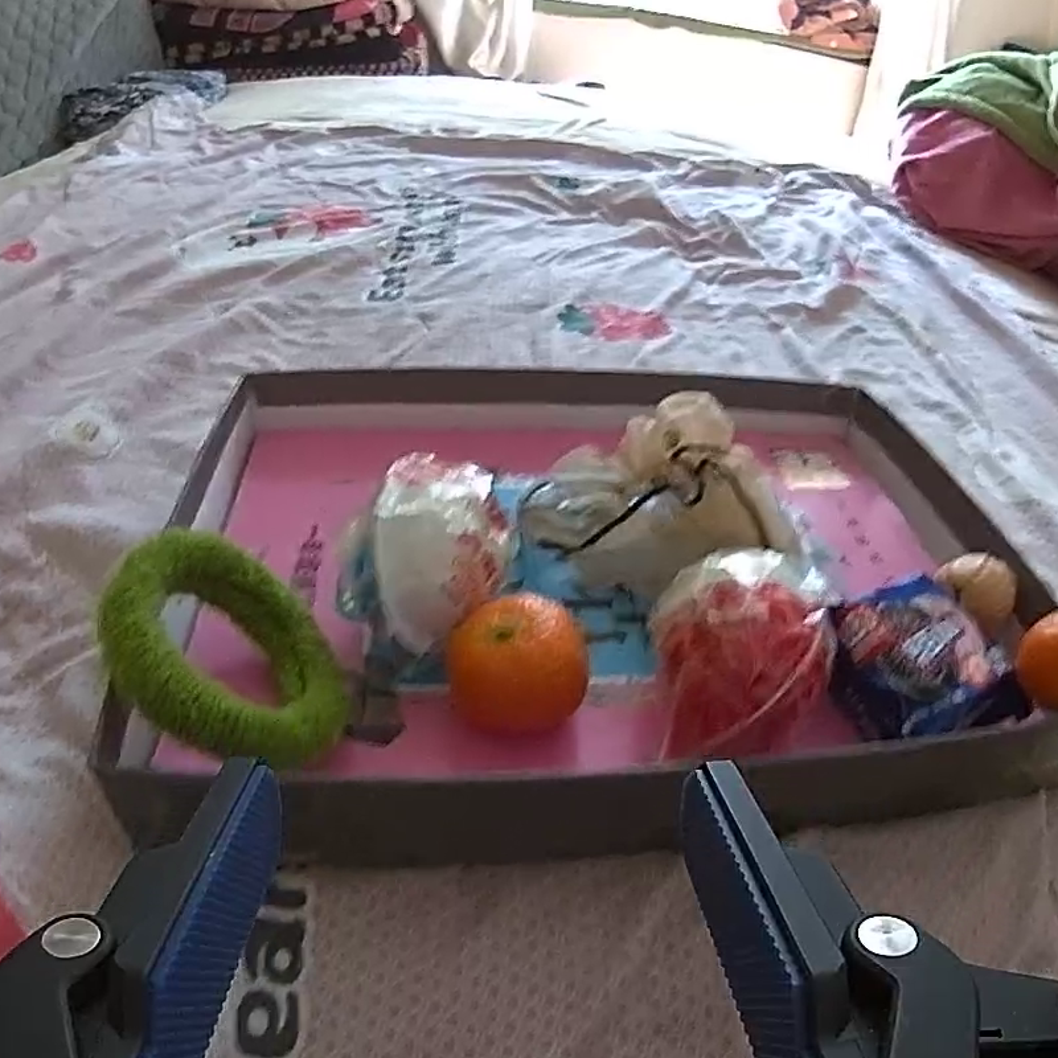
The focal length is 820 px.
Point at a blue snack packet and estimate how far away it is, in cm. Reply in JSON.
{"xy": [919, 669], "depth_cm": 21.2}
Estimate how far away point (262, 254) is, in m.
0.53
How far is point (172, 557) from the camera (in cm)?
21.4
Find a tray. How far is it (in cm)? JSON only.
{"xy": [569, 821], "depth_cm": 19.0}
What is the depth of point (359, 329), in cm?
45.5
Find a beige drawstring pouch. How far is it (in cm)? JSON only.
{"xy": [675, 504], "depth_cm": 25.7}
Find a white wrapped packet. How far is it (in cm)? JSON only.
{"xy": [437, 550], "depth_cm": 22.7}
